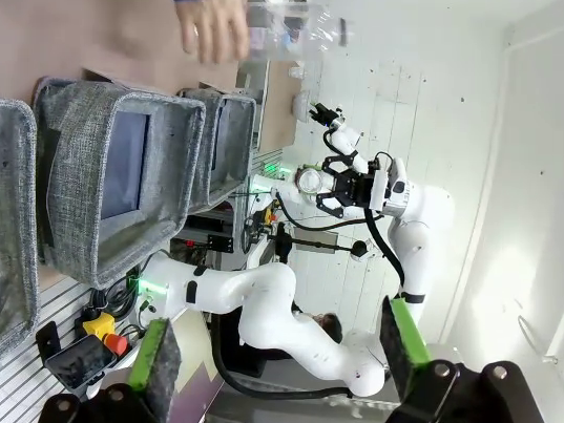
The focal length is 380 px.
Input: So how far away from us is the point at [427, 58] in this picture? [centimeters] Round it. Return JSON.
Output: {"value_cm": 308}
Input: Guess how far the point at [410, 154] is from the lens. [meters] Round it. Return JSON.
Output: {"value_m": 3.33}
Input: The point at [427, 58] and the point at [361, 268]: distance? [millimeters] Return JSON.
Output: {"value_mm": 2088}
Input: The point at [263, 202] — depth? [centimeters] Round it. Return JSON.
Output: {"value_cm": 205}
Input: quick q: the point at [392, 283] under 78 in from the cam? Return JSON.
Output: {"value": false}
